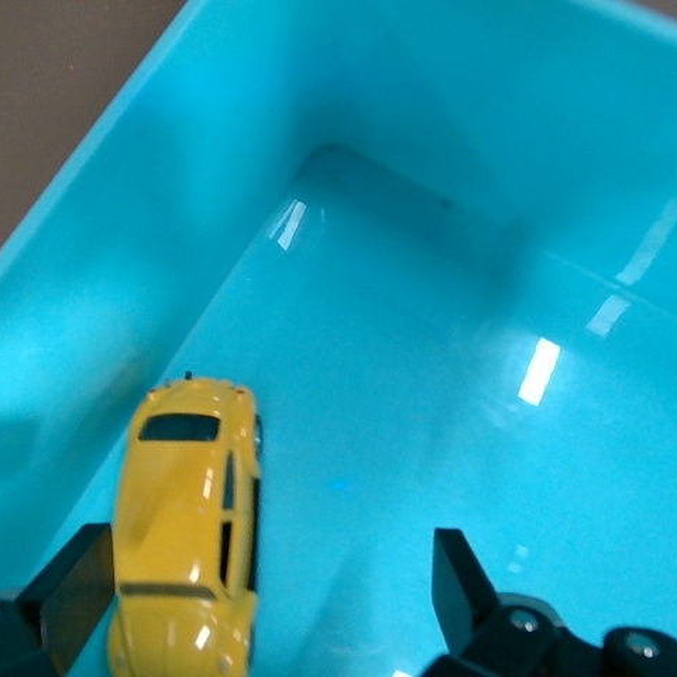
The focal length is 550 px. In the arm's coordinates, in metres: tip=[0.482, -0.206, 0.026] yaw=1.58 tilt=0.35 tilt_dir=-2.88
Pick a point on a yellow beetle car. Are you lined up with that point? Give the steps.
Yellow beetle car: pixel (186, 504)
Where the gripper would land: (292, 525)
Error right in the image ≈ -0.029 m
Error up in the image ≈ 0.010 m
Image right, in the arm's axes = (cos(yaw), sin(yaw)) = (cos(1.58), sin(1.58)) = (-0.009, 1.000)
Image up, in the arm's axes = (-sin(yaw), cos(yaw)) = (-1.000, -0.009)
Move = error right × image right + error up × image up = -0.029 × (-0.009, 1.000) + 0.010 × (-1.000, -0.009) = (-0.010, -0.029) m
New position = tip + move = (0.482, -0.206) + (-0.010, -0.029) = (0.472, -0.235) m
Length of the move = √((-0.010)² + (-0.029)²) = 0.031 m
Lined up (within 0.02 m)? 0.031 ≥ 0.02, so no
